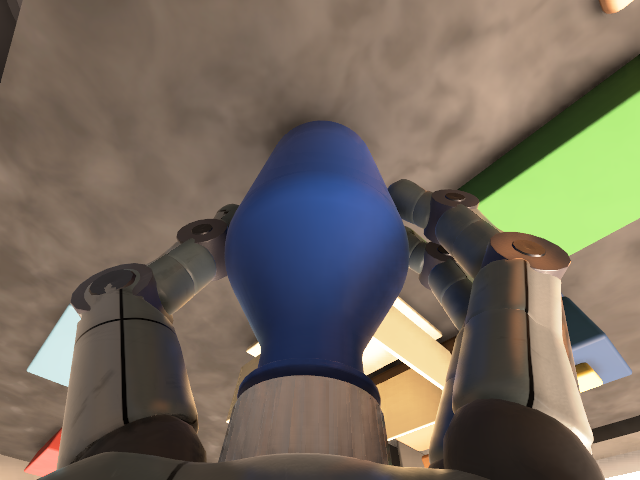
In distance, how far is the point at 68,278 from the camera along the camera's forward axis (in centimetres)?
24.7

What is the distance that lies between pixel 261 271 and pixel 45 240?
0.843ft

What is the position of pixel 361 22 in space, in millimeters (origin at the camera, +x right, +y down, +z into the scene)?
(22, -114, 144)

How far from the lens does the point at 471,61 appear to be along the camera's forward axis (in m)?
0.152

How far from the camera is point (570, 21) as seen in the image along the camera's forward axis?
0.141 meters

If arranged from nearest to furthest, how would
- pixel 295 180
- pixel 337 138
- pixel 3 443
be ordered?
pixel 295 180 < pixel 337 138 < pixel 3 443

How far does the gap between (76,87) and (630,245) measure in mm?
402

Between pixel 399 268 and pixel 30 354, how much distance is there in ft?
1.435

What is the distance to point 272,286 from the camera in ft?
0.237

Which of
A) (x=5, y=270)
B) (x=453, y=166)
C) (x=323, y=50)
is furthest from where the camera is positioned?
(x=5, y=270)

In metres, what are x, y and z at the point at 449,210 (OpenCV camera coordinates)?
(0.044, -0.010, 0.094)

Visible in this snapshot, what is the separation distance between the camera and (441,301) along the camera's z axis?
102 millimetres

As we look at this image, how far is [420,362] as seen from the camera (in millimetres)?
192

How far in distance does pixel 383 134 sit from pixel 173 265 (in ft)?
0.471

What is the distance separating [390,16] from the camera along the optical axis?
14.2cm

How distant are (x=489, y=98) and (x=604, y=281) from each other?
20.0 centimetres

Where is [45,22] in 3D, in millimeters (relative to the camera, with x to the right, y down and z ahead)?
(-147, -116, 147)

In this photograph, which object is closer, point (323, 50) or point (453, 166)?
point (323, 50)

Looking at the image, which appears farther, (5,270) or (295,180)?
(5,270)

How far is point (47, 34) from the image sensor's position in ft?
0.491

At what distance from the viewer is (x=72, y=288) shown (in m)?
0.254

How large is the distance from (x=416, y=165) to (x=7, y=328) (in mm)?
431

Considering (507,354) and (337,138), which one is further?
(337,138)
